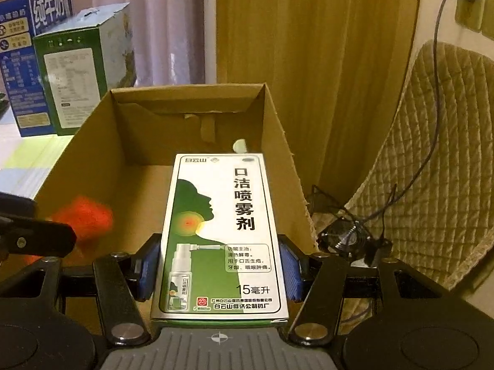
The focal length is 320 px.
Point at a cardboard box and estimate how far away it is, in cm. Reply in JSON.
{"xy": [20, 18], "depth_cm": 41.8}
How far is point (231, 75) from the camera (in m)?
0.69
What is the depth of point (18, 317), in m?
0.05
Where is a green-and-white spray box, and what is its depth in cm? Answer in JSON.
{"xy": [220, 270], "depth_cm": 12.1}
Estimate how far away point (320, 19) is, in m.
0.62
